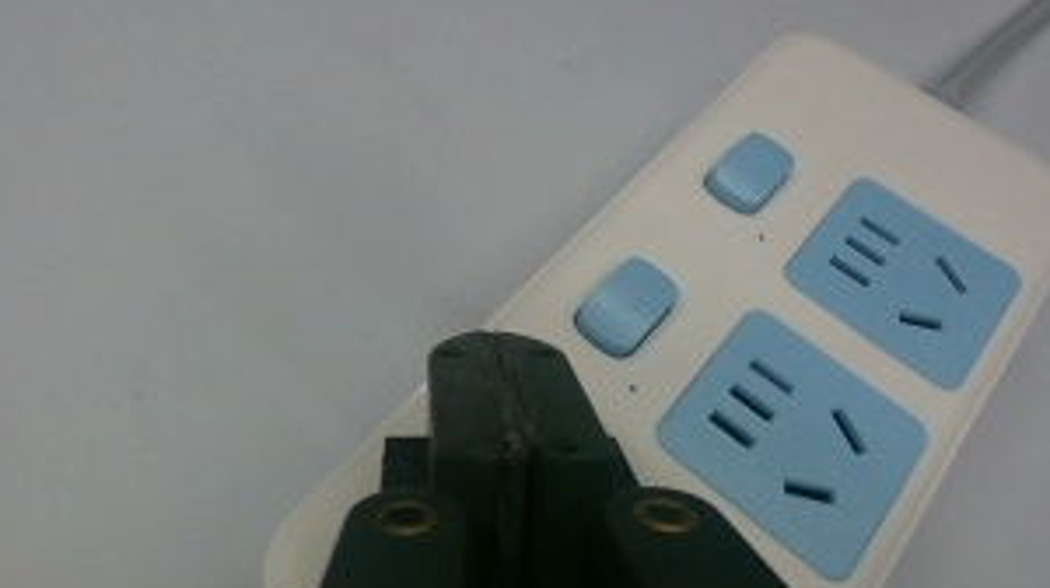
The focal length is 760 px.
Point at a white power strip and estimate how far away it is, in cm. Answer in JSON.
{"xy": [803, 355], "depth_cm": 12.5}
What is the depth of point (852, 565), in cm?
10.9
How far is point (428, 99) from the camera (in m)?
0.186
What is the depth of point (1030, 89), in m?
0.203
